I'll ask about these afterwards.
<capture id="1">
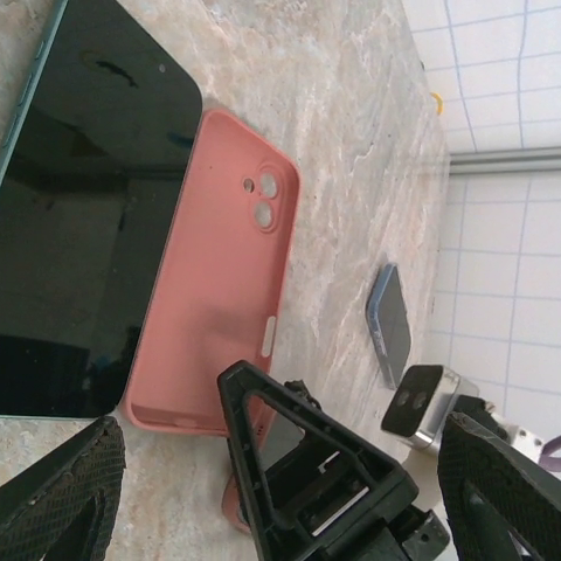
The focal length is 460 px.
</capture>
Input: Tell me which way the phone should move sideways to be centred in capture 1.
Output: right
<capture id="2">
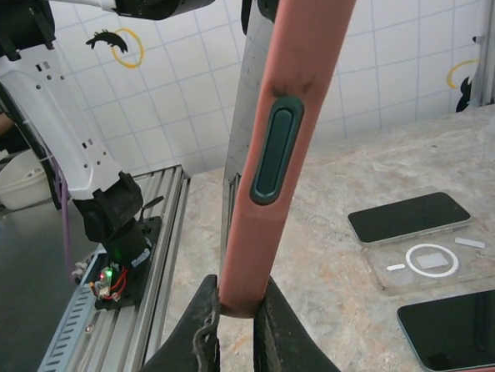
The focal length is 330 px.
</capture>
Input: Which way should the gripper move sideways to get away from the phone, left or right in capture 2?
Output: left
